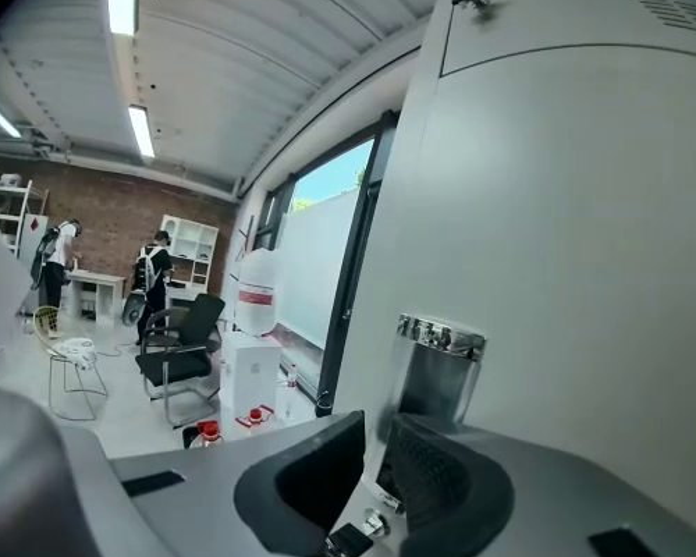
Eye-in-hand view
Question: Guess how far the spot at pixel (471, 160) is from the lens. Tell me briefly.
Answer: Close to 104 mm.

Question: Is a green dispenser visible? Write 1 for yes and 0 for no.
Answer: 0

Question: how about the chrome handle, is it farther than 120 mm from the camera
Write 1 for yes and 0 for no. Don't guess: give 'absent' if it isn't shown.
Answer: 0

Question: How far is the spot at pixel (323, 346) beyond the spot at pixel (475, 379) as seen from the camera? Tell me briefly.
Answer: Roughly 1479 mm farther from the camera.

